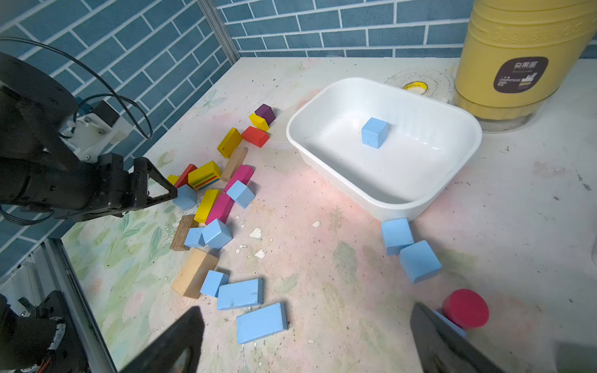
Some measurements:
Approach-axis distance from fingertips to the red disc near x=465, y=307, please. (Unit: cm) approx. 6.6 cm
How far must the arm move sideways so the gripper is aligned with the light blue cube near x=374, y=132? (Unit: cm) 11.1 cm right
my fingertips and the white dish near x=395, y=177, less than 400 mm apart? yes
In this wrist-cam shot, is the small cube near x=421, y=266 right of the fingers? yes
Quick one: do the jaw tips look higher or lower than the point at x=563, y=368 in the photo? higher
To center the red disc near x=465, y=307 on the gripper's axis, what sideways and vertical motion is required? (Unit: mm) 148 mm right and 84 mm down
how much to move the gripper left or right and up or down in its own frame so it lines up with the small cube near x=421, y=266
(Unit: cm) 12.4 cm right and 7.3 cm down
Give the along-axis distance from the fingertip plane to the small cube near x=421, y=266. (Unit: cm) approx. 10.3 cm
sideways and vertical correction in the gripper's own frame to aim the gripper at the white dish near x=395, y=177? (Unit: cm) 13.7 cm right and 3.3 cm down
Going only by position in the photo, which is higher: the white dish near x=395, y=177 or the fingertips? the white dish near x=395, y=177
